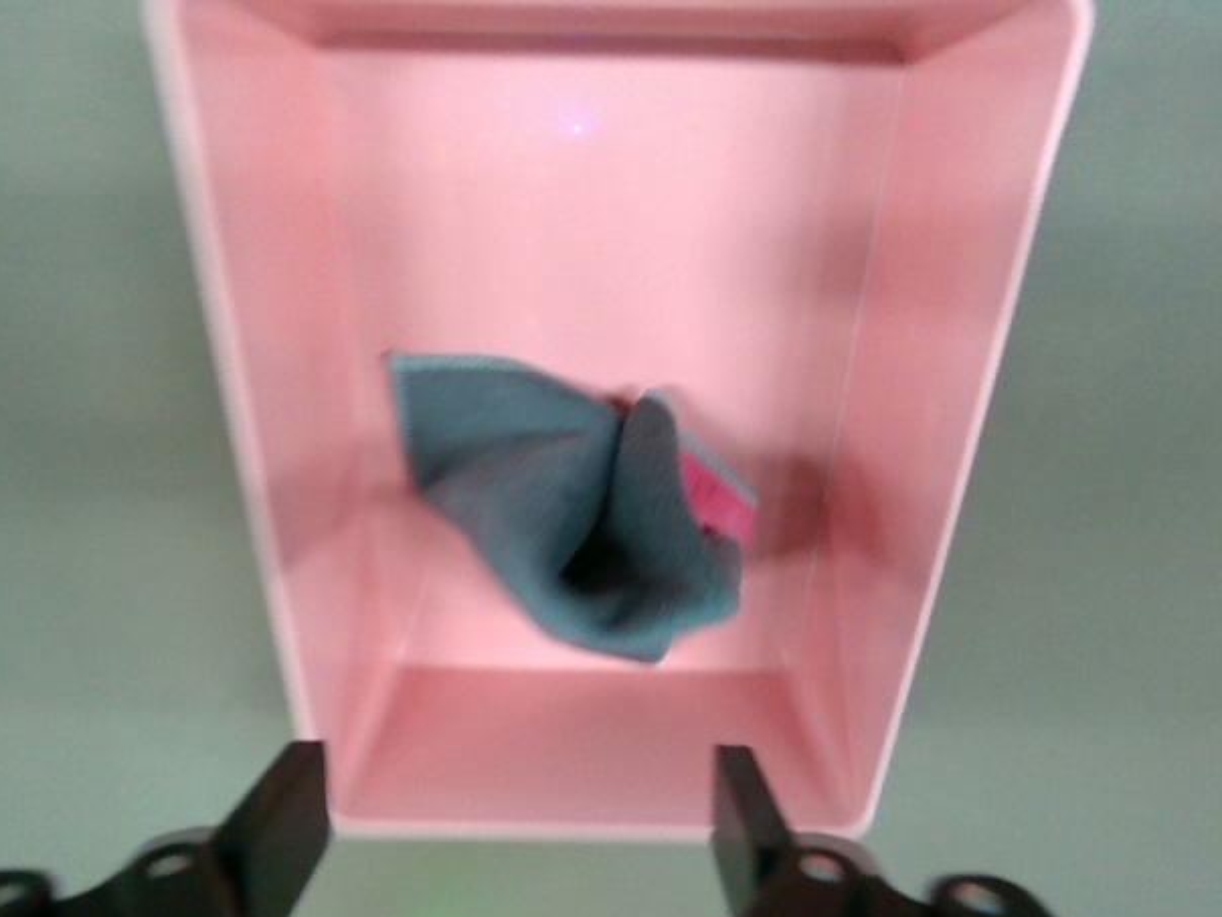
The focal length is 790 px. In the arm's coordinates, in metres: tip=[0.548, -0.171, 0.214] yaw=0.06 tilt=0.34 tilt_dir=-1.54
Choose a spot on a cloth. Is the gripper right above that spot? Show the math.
Cloth: pixel (571, 519)
Going straight down, the gripper lands at: (553, 421)
Offset right in the image ~ 0.008 m
Offset up in the image ~ -0.027 m
Image right, in the arm's axes = (cos(yaw), sin(yaw)) = (cos(0.06), sin(0.06)) = (0.998, 0.060)
Image up, in the arm's axes = (-sin(yaw), cos(yaw)) = (-0.060, 0.998)
Move = offset right * image right + offset up * image up = 0.008 * (0.998, 0.060) + (-0.027) * (-0.060, 0.998) = (0.010, -0.026) m
Goal = tip + move = (0.548, -0.171) + (0.010, -0.026) = (0.558, -0.197) m
Length of the move = sqrt(0.010**2 + (-0.026)**2) = 0.028 m
Lined up (within 0.02 m)? 0.028 >= 0.02, so no
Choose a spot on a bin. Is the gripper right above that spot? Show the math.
Bin: pixel (243, 405)
Going straight down, the gripper lands at: (553, 421)
Offset right in the image ~ -0.098 m
Offset up in the image ~ 0.039 m
Image right, in the arm's axes = (cos(yaw), sin(yaw)) = (cos(0.06), sin(0.06)) = (0.998, 0.060)
Image up, in the arm's axes = (-sin(yaw), cos(yaw)) = (-0.060, 0.998)
Move = offset right * image right + offset up * image up = -0.098 * (0.998, 0.060) + 0.039 * (-0.060, 0.998) = (-0.100, 0.033) m
Goal = tip + move = (0.548, -0.171) + (-0.100, 0.033) = (0.448, -0.138) m
Length of the move = sqrt((-0.100)**2 + 0.033**2) = 0.105 m
Lined up (within 0.02 m)? 0.105 >= 0.02, so no
